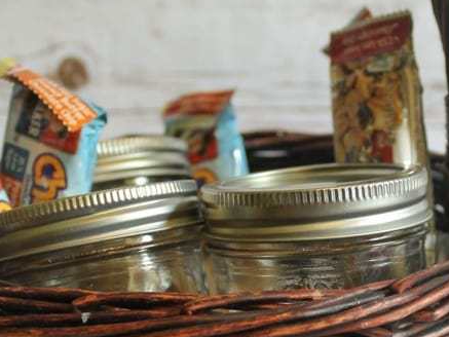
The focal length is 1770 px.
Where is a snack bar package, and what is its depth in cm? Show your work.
Pixel: (377, 91)
Opposite edges: (367, 9), (383, 160)
Apparent size = √((383 − 367)² + (160 − 9)²) = 152 px
True size ≈ 5.5 cm
Depth = focal length × true size ÷ apparent size = 1770 × 5.5 ÷ 152 = 64.0 cm
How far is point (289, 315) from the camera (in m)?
0.493
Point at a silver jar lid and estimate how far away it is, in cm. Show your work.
Pixel: (319, 202)
Opposite edges: (206, 210), (427, 195)
Apparent size = √((427 − 206)² + (210 − 195)²) = 222 px
True size ≈ 6.8 cm
Depth = focal length × true size ÷ apparent size = 1770 × 6.8 ÷ 222 = 54.2 cm
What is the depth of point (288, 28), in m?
0.843
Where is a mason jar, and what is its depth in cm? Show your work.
Pixel: (316, 227)
Opposite edges: (206, 237), (433, 218)
Apparent size = √((433 − 206)² + (237 − 218)²) = 228 px
True size ≈ 7.0 cm
Depth = focal length × true size ÷ apparent size = 1770 × 7.0 ÷ 228 = 54.3 cm
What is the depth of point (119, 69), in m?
0.835
